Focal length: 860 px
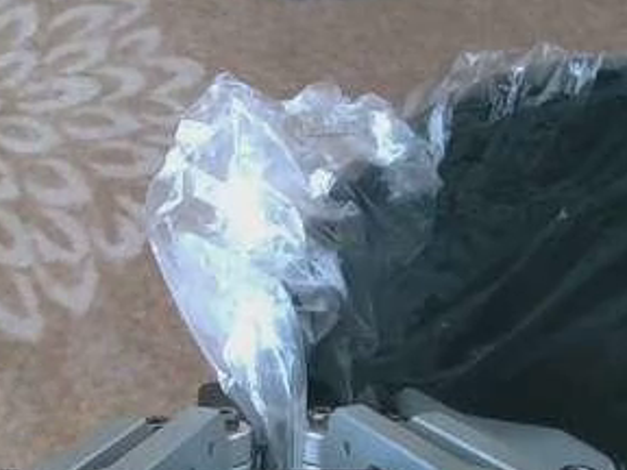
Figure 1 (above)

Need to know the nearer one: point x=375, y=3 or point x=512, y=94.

point x=512, y=94

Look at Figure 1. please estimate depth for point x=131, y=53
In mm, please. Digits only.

714

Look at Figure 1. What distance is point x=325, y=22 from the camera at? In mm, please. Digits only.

775

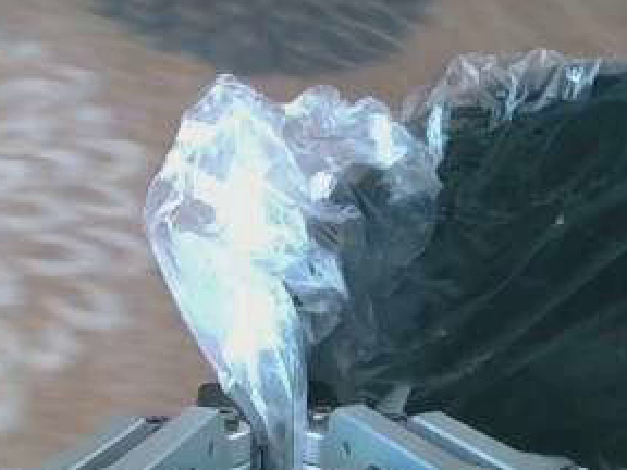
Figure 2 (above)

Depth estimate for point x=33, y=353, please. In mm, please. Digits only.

543

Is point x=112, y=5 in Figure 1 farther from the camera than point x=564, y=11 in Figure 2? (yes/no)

no

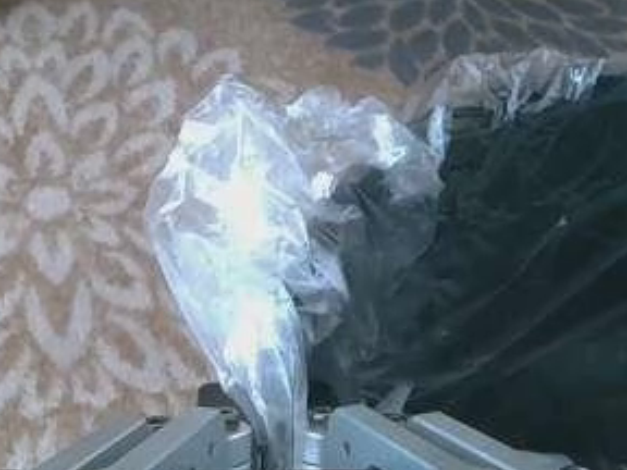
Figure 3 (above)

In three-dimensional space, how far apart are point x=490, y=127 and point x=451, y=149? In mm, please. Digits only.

12

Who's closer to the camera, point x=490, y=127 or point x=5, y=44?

point x=490, y=127

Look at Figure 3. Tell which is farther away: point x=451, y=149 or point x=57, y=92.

point x=57, y=92

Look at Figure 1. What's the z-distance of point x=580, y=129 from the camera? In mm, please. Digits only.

230

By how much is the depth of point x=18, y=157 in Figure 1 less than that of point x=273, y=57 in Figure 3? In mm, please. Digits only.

106

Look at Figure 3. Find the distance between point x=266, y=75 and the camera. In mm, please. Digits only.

721

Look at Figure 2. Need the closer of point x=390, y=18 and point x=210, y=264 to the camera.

point x=210, y=264

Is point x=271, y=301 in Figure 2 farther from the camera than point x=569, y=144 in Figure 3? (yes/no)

no

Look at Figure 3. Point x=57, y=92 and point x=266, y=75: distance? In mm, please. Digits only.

174

